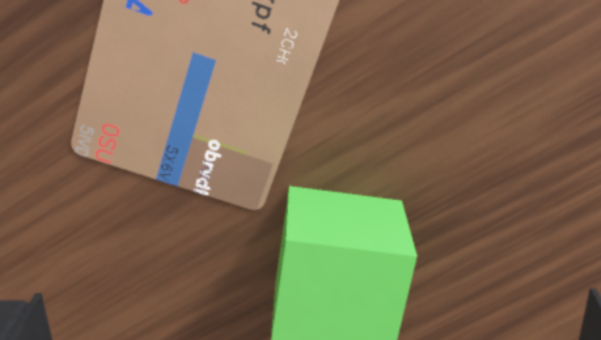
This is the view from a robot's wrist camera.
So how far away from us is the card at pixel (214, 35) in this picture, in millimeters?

181 millimeters

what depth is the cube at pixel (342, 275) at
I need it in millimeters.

172 millimeters

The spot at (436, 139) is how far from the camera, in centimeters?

19.2 centimeters

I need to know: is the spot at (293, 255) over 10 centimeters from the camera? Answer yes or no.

Yes

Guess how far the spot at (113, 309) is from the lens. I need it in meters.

0.214 meters

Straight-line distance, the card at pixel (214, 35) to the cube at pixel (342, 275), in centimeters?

6.7 centimeters

